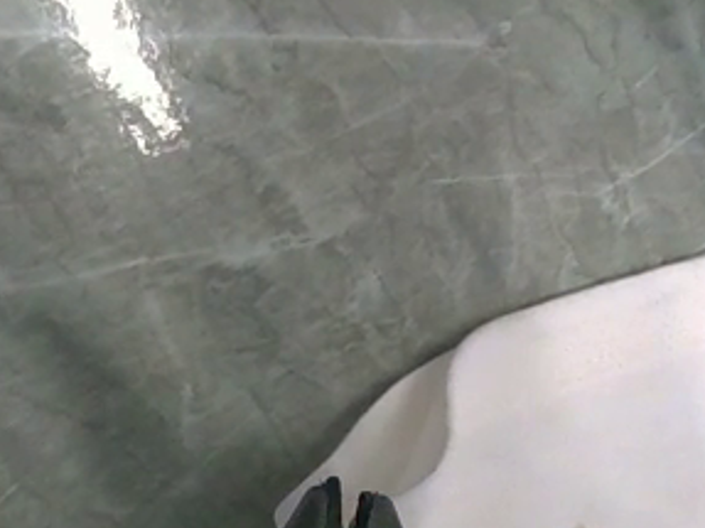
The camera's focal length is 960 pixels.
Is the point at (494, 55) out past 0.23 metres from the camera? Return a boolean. false
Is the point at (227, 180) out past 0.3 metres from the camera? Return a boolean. false
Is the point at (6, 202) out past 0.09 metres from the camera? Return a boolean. true
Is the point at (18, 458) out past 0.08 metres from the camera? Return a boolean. true
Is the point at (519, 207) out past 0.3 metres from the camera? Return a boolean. false
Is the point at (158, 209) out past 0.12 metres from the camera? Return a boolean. true
